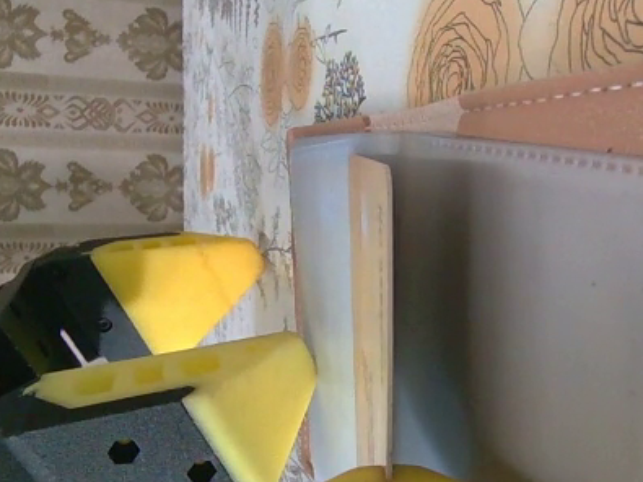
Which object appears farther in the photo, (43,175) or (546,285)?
(43,175)

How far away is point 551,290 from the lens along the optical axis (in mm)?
79

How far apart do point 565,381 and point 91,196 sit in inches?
25.04

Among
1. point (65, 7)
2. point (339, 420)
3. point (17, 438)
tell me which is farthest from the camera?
point (65, 7)

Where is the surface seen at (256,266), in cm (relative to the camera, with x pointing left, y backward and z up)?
(2.6, -26.0, -1.0)

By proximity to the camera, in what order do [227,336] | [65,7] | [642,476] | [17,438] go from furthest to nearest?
[65,7] → [227,336] → [17,438] → [642,476]

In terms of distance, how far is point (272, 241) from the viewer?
251 millimetres

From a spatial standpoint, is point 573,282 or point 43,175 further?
point 43,175

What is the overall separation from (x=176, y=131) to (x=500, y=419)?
616 millimetres

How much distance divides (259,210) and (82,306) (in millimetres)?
79

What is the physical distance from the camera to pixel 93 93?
0.640 metres

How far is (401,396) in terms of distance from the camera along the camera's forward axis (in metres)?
0.129

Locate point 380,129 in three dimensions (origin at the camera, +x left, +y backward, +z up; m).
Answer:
(-0.012, -0.131, 0.023)

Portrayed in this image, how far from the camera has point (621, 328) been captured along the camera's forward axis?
0.067 metres

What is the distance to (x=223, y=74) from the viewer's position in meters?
0.358

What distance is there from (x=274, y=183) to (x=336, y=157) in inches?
4.24

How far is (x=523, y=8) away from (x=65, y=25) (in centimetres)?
62.0

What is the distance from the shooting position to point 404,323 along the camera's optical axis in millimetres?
126

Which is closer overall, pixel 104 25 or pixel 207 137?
pixel 207 137

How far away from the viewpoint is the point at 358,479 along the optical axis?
84 millimetres

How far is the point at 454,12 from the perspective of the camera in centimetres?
11.1

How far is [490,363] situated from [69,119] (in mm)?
621

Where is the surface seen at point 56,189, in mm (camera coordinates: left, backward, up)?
(257, -645, 50)
